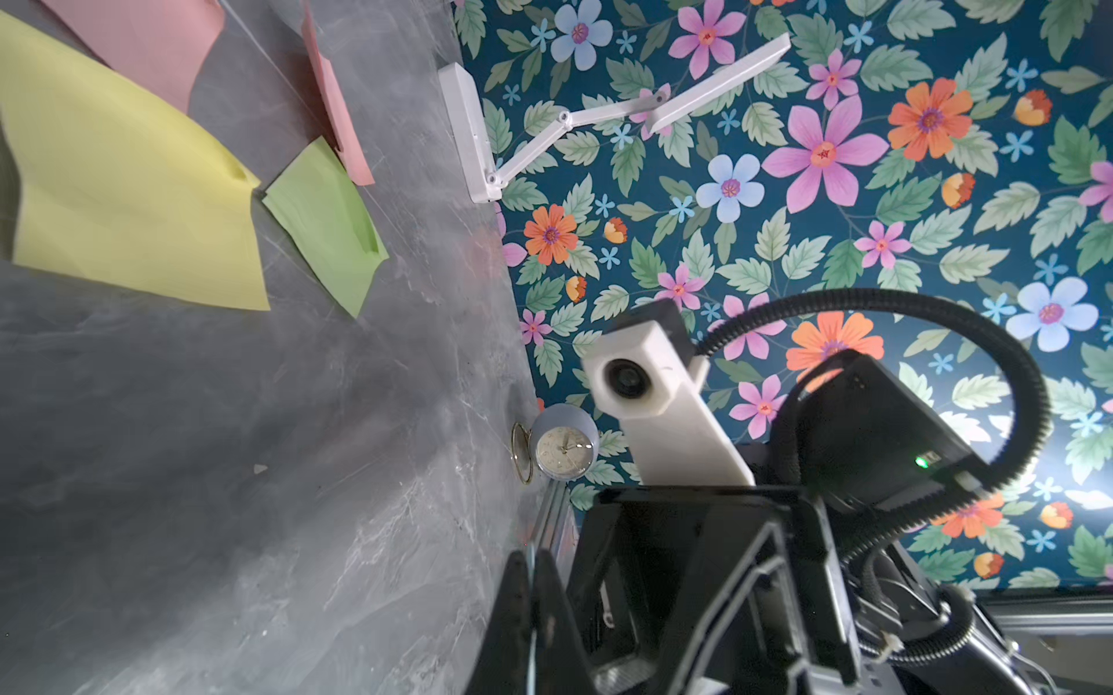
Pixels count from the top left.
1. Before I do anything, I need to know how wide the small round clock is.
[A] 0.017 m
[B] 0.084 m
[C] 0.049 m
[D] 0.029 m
B
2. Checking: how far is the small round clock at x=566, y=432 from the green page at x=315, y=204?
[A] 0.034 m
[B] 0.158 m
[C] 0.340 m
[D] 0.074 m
C
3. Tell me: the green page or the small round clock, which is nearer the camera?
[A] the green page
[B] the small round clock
A
